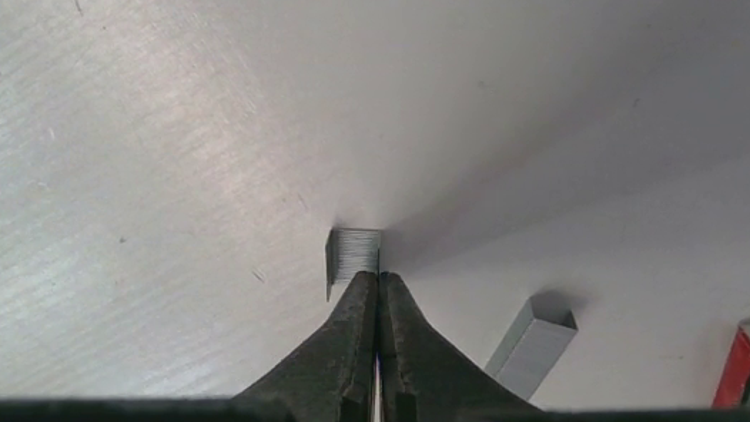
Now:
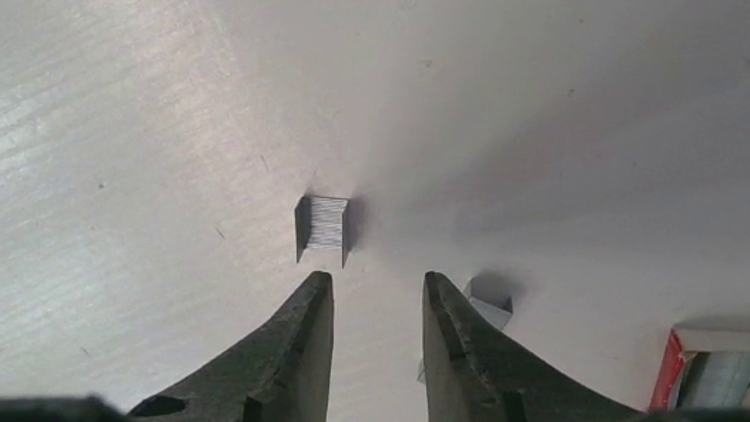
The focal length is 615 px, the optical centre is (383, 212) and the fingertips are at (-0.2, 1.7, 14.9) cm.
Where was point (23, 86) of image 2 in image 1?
[24, 144]
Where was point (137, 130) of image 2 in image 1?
[158, 180]
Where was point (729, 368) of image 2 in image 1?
out of view
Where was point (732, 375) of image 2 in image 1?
out of view
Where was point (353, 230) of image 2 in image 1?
[388, 262]
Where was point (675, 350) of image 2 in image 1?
[744, 346]
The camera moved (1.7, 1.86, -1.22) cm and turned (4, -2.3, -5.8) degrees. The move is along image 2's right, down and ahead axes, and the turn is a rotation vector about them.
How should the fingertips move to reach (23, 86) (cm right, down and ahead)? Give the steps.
Same point in image 1: (24, 144)
Lens distortion: small
Without the rotation = (24, 144) rotated by (-4, 2.3, 5.8) degrees = (65, 155)
Parallax in y = 155 - 86 = 69 px
Pixels from centre = 155 - 212 = -57 px
Depth = (focal length * move down - pixels from centre * move ahead) / parallax = (615 * 1.86 - (-57) * (-1.22)) / 69 = (1143.9 - 69.54) / 69 = 1074.36 / 69 = 15.6 cm
Right of the camera = (x - centre x) * depth / focal length = (23 - 383) * 15.6 / 615 = -9.1 cm
Down from the camera = (y - centre y) * depth / focal length = (86 - 212) * 15.6 / 615 = -3.2 cm
From the fingertips = (right, down, depth) - fingertips = (-9.1, -3.2, 15.6) - (-0.2, 1.7, 14.9) = (-8.9, -4.9, 0.7) cm
Would the fingertips close on that exact spot? no
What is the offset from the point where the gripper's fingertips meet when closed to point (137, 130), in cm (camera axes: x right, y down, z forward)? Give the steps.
Same point in image 1: (158, 180)
Lens distortion: small
Without the rotation = (158, 180) rotated by (-4, 2.3, 5.8) degrees = (188, 202)
Parallax in y = 202 - 130 = 72 px
Pixels from centre = 202 - 212 = -10 px
Depth = (focal length * move down - pixels from centre * move ahead) / parallax = (615 * 1.86 - (-10) * (-1.22)) / 72 = (1143.9 - 12.2) / 72 = 1131.7 / 72 = 15.7 cm
Right of the camera = (x - centre x) * depth / focal length = (137 - 383) * 15.7 / 615 = -6.3 cm
Down from the camera = (y - centre y) * depth / focal length = (130 - 212) * 15.7 / 615 = -2.1 cm
From the fingertips = (right, down, depth) - fingertips = (-6.3, -2.1, 15.7) - (-0.2, 1.7, 14.9) = (-6.1, -3.8, 0.8) cm
Would the fingertips close on that exact spot? no
